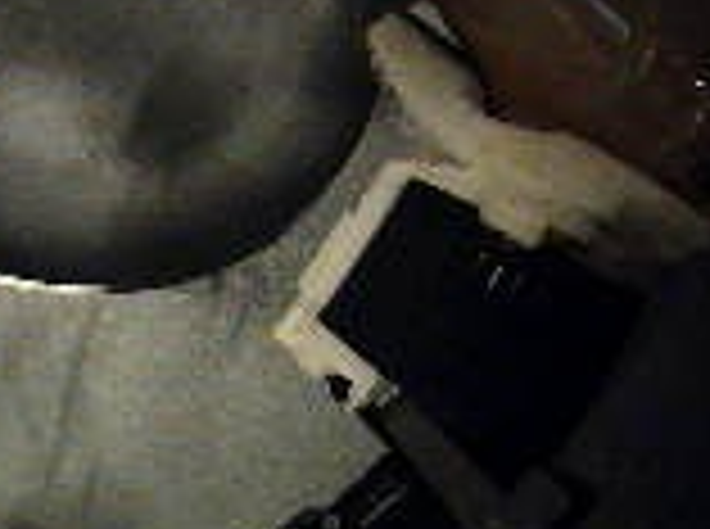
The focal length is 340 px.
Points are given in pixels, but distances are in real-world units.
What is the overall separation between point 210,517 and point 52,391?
0.498 feet

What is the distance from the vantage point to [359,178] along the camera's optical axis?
0.770 feet

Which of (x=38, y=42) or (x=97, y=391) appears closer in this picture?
(x=38, y=42)

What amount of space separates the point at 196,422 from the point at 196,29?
0.225 m

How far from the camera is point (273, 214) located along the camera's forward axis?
0.446 ft

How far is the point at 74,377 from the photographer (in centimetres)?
13.6

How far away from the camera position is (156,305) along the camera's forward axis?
0.528 ft

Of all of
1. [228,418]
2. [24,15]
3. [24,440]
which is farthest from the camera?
[228,418]

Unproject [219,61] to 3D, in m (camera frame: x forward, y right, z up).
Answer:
(0.154, -0.062, 0.106)

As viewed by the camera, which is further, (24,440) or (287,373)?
(287,373)

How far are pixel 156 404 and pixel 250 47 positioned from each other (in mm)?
207

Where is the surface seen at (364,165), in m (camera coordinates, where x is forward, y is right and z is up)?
(0.236, 0.008, 0.066)

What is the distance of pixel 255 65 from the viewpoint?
0.537 ft

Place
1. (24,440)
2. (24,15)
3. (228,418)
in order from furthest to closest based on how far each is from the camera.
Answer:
1. (228,418)
2. (24,440)
3. (24,15)

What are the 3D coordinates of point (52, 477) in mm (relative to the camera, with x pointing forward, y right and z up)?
(130, -162, -130)

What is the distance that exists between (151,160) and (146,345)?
0.098 metres

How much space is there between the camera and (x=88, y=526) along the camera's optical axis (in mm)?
147

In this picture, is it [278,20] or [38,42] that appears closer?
[38,42]

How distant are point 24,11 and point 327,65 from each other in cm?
15.7

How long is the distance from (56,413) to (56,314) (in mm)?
59

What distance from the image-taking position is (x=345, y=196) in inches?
9.03

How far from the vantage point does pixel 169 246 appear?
0.116 m

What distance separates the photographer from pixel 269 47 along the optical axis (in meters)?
0.166
